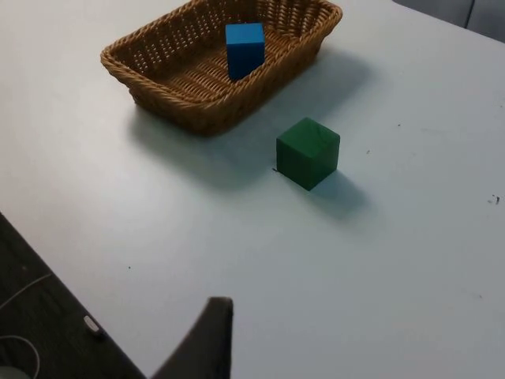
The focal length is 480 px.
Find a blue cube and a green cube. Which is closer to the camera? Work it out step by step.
Blue cube: at (245, 37), depth: about 62.4 cm
Green cube: at (308, 148), depth: about 50.2 cm
Compare the depths: 50.2 < 62.4
Closer to the camera: green cube
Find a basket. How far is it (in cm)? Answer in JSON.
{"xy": [170, 62], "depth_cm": 68.0}
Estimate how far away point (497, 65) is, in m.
0.678
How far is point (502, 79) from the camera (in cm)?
65.7
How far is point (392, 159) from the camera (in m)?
0.561
